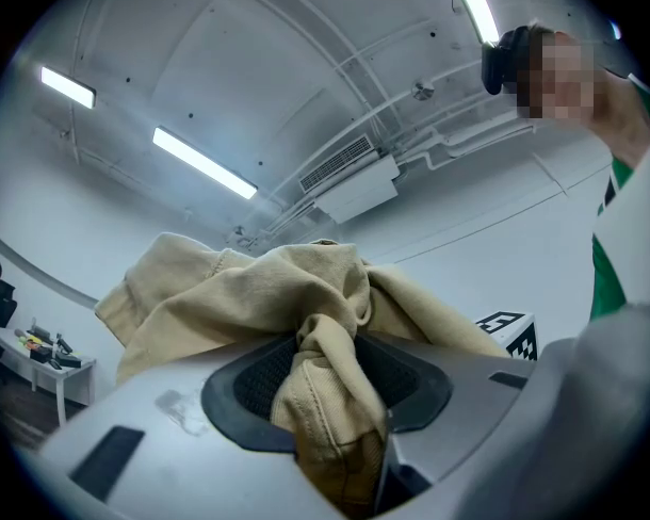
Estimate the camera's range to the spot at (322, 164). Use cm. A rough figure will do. around 152 centimetres
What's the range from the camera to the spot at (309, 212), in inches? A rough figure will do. around 101 inches
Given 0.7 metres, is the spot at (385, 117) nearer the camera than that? no
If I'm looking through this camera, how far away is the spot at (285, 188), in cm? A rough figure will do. around 212 centimetres
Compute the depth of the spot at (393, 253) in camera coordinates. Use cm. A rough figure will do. around 173 centimetres
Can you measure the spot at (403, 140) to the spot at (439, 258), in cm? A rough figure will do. around 128 centimetres
